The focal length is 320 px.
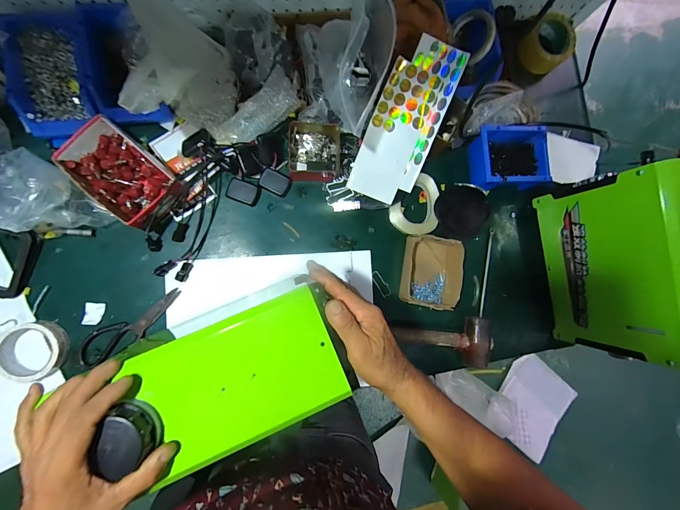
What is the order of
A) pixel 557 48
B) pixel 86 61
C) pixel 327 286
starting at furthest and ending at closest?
pixel 557 48, pixel 86 61, pixel 327 286

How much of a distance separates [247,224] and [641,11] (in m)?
2.02

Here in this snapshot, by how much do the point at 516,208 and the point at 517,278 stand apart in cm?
15.1

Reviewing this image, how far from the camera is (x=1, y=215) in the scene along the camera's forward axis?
0.49m

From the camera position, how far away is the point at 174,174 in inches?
24.55

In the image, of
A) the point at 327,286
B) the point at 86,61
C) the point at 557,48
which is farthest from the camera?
the point at 557,48

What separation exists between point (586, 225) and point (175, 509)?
73.9cm

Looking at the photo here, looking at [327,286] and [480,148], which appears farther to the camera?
[480,148]

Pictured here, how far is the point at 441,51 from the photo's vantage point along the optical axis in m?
0.57

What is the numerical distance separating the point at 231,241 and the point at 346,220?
23.1 cm

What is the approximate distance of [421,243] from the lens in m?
0.66

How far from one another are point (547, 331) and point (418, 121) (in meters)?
0.51

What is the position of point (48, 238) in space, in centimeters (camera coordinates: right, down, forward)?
(-51.9, -2.9, 56.7)

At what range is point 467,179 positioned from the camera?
694 mm

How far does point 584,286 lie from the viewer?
59.0cm

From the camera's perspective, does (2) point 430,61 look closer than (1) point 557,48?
Yes

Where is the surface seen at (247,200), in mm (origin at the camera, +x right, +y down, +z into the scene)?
(-184, -107, 630)

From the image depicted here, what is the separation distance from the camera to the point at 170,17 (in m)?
0.42

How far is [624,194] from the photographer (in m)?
0.49

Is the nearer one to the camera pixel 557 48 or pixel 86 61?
pixel 86 61

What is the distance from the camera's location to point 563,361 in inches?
62.71

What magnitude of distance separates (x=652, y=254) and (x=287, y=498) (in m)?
0.59

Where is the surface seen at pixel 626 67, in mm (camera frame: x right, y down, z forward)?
(1304, -854, 1451)
